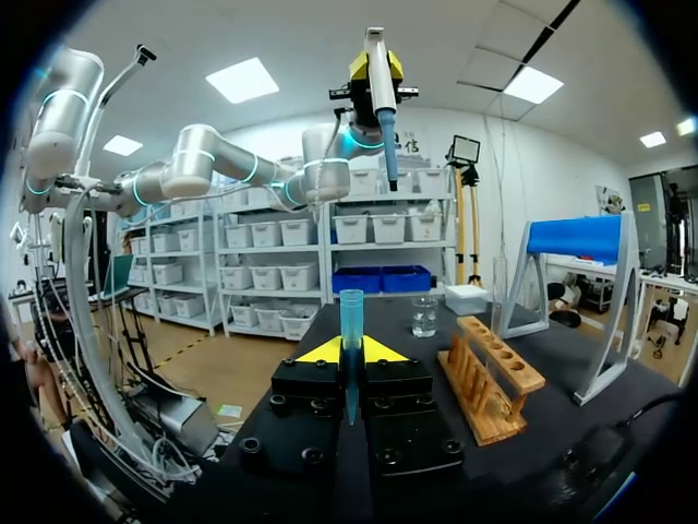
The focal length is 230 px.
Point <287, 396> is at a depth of 0.08 m.
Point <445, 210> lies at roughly 2.22 m from the camera.
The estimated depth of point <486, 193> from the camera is 2.35 m.
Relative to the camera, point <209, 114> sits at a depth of 2.06 m.
